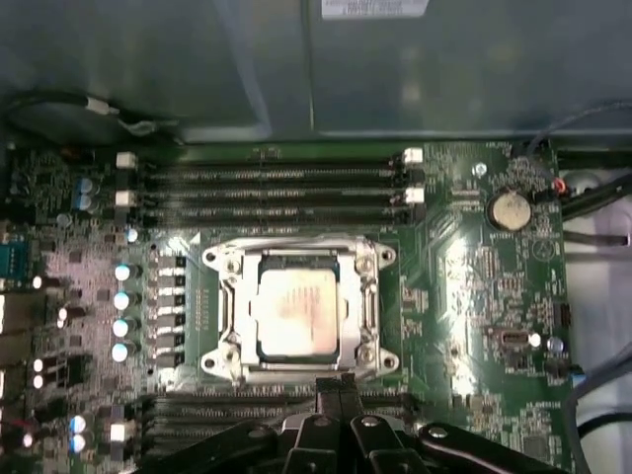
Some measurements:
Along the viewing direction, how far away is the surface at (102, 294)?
approx. 20.9 cm

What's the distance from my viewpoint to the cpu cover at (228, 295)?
approx. 20.5 cm

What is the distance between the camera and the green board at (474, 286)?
approx. 20.8 cm

